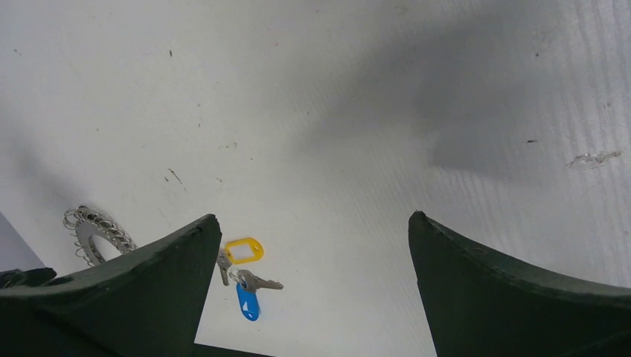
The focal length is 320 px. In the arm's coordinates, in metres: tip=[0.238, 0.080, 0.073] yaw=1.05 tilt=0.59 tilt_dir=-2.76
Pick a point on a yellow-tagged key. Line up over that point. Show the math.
Yellow-tagged key: pixel (244, 249)
Where the gripper would land: (348, 170)
Offset right in the image: about -0.095 m
Offset up in the image: about -0.106 m
Image right, in the arm's axes = (cos(yaw), sin(yaw)) = (cos(1.05), sin(1.05)) = (0.498, 0.867)
Image up, in the arm's axes = (-sin(yaw), cos(yaw)) = (-0.867, 0.498)
Move = offset right * image right + offset up * image up = -0.095 * (0.498, 0.867) + (-0.106) * (-0.867, 0.498) = (0.045, -0.135) m
Goal = tip + move = (0.238, 0.080) + (0.045, -0.135) = (0.283, -0.055) m
Length of the move = sqrt(0.045^2 + (-0.135)^2) = 0.142 m
Lined up already (within 0.02 m)? 0.142 >= 0.02, so no
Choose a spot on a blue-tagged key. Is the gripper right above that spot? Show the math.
Blue-tagged key: pixel (248, 303)
Where the gripper would land: (348, 170)
Offset right in the image: about -0.097 m
Offset up in the image: about -0.178 m
Image right, in the arm's axes = (cos(yaw), sin(yaw)) = (cos(1.05), sin(1.05)) = (0.498, 0.867)
Image up, in the arm's axes = (-sin(yaw), cos(yaw)) = (-0.867, 0.498)
Move = offset right * image right + offset up * image up = -0.097 * (0.498, 0.867) + (-0.178) * (-0.867, 0.498) = (0.106, -0.173) m
Goal = tip + move = (0.238, 0.080) + (0.106, -0.173) = (0.344, -0.093) m
Length of the move = sqrt(0.106^2 + (-0.173)^2) = 0.203 m
Lined up (within 0.02 m)? 0.203 >= 0.02, so no
